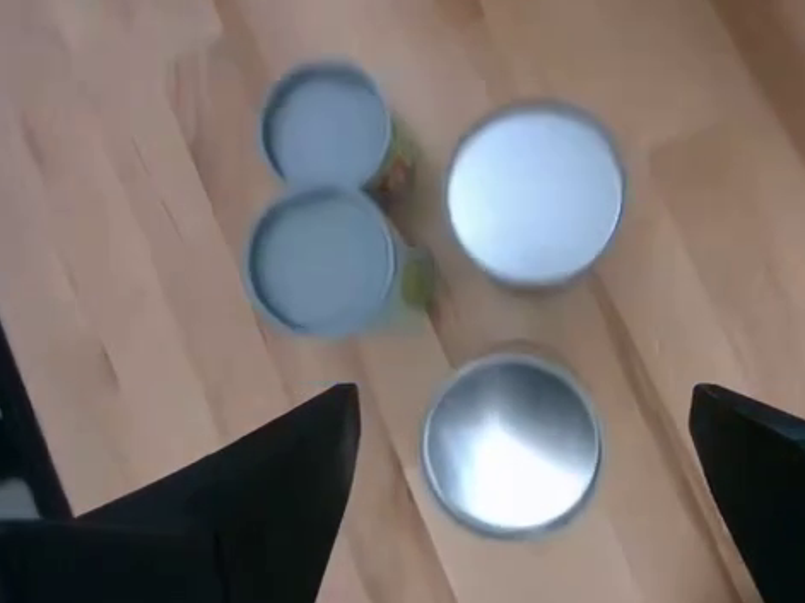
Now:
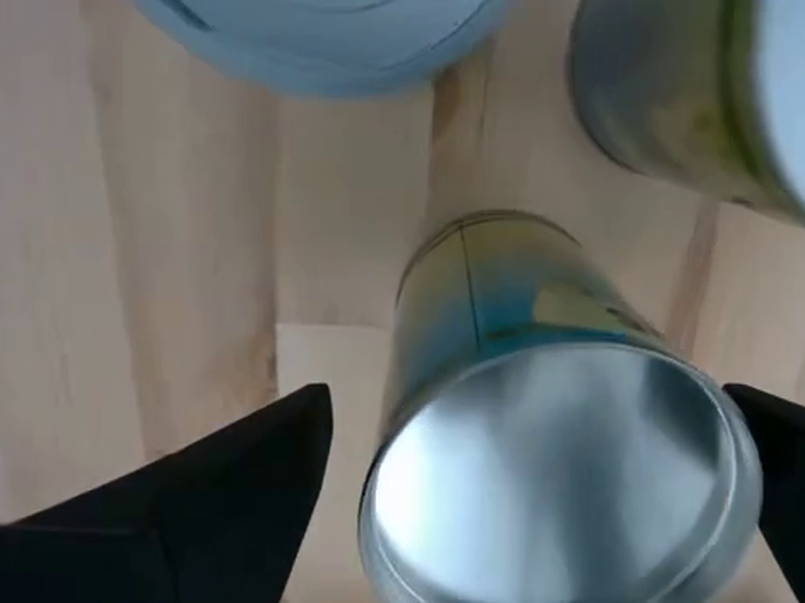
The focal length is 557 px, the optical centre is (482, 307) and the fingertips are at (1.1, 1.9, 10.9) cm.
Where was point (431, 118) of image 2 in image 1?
[431, 324]
